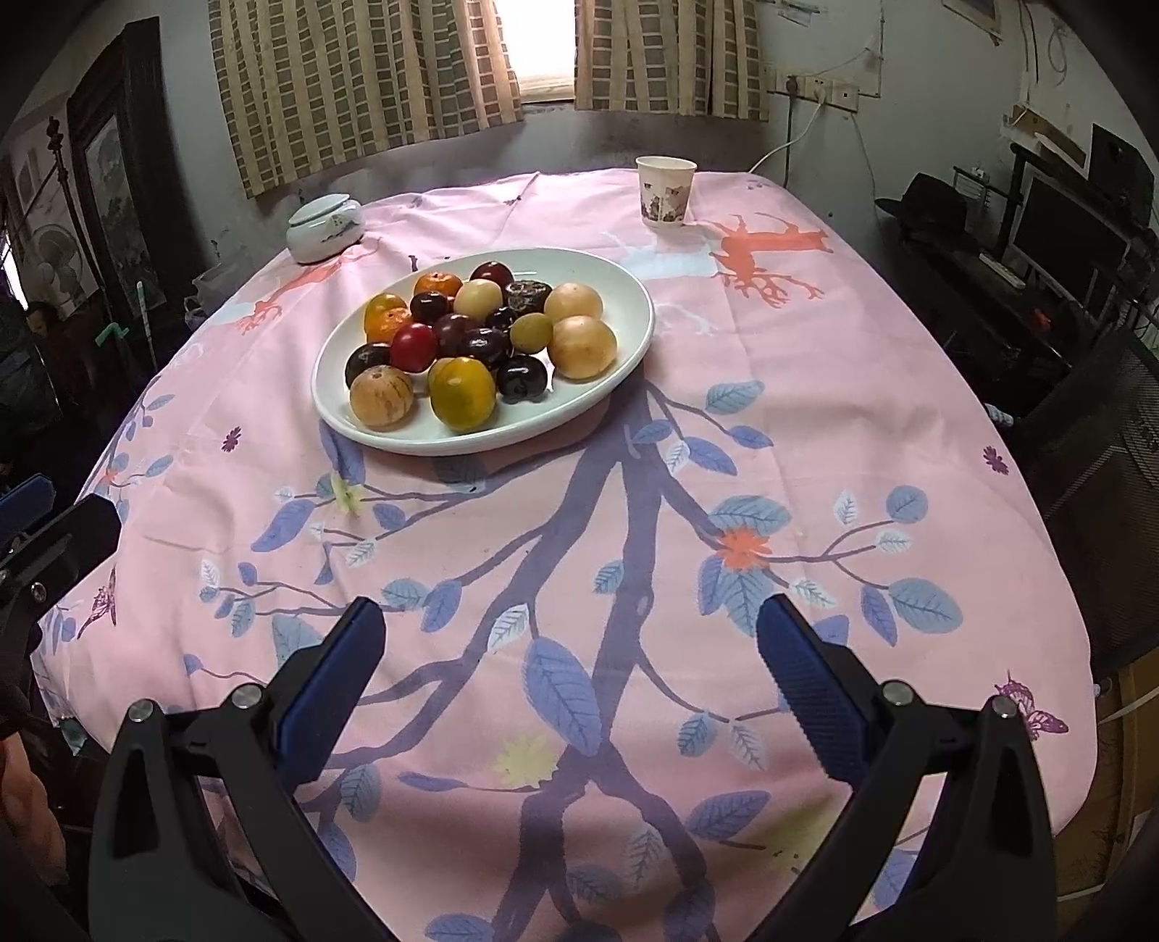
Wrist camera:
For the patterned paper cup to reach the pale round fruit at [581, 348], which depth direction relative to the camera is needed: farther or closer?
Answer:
Closer
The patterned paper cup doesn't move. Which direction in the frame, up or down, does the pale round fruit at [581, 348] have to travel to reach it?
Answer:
Up
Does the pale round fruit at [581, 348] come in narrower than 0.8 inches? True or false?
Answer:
False
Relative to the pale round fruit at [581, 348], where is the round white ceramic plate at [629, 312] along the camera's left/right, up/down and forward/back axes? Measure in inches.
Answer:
1.4 inches to the right; 1.6 inches up; 1.6 inches forward
